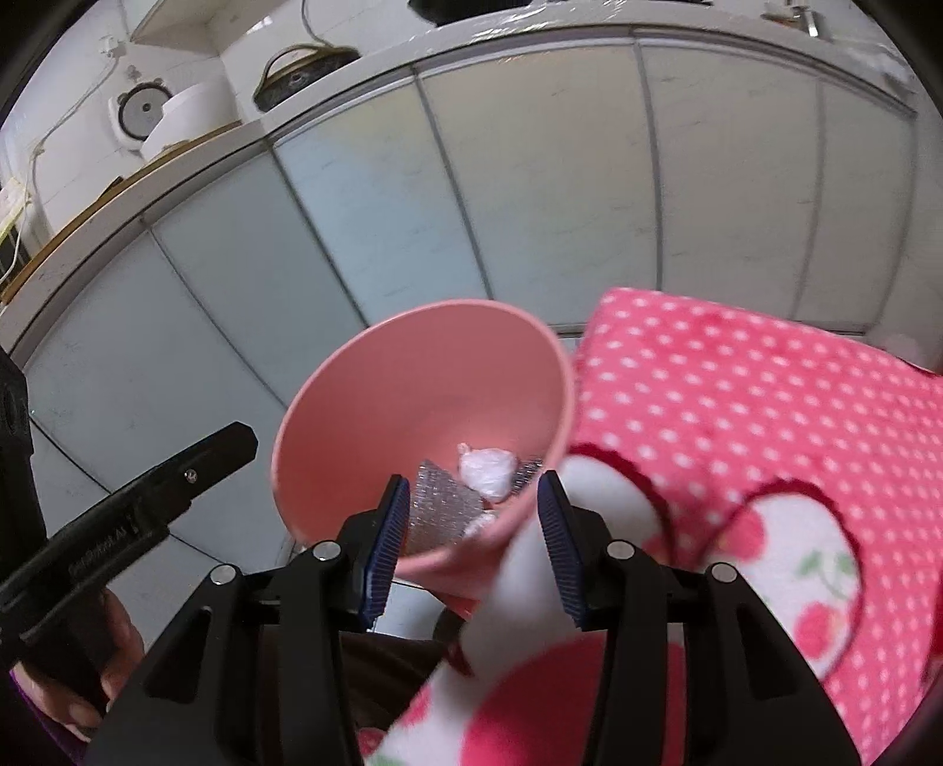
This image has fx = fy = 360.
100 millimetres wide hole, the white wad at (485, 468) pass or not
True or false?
true
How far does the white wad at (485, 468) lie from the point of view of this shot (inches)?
15.7 inches or so.
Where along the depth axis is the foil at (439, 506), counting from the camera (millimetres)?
Approximately 339 millimetres.
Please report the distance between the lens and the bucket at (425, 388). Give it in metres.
Around 0.358 metres.
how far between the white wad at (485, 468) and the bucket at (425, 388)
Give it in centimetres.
11.6 centimetres or so.
